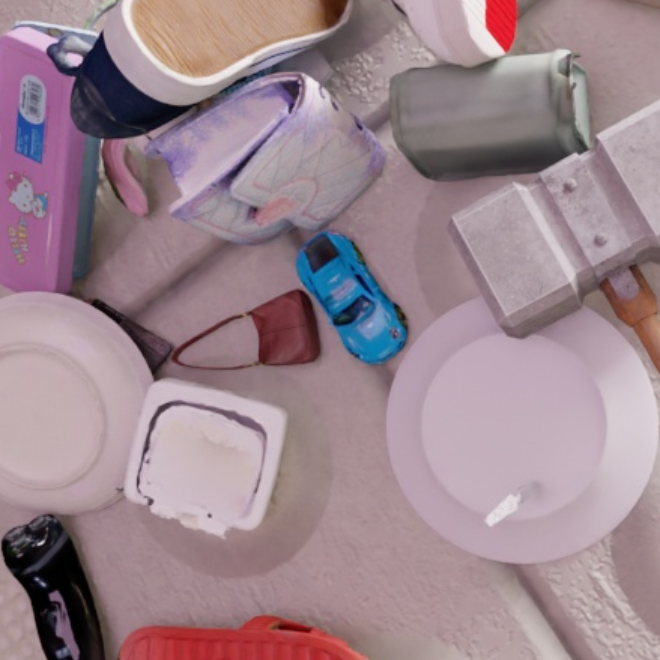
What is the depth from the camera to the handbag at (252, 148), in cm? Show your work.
Edges: (176, 219), (354, 116)
Real size parallel to the image plane ≈ 14.3 cm
Size in pixels = √((354 − 176)² + (219 − 116)²) = 206 px
Focal length ≈ 1380 px
Depth = focal length × real size ÷ size in pixels = 1380 × 14.3 ÷ 206 = 95.8 cm
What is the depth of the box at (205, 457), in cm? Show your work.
Edges: (132, 442), (276, 481)
Real size parallel to the image plane ≈ 10.7 cm
Size in pixels = √((276 − 132)² + (481 − 442)²) = 149 px
Depth = focal length × real size ÷ size in pixels = 1380 × 10.7 ÷ 149 = 99.1 cm
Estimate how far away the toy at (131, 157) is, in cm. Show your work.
Edges: (116, 201), (318, 48)
Real size parallel to the image plane ≈ 18.7 cm
Size in pixels = √((318 − 116)² + (201 − 48)²) = 253 px
Depth = focal length × real size ÷ size in pixels = 1380 × 18.7 ÷ 253 = 102.0 cm
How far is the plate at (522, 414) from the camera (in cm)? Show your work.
Edges: (386, 430), (659, 430)
Real size parallel to the image plane ≈ 18.8 cm
Size in pixels = 659 − 386 = 273 px
Depth = focal length × real size ÷ size in pixels = 1380 × 18.8 ÷ 273 = 95.0 cm
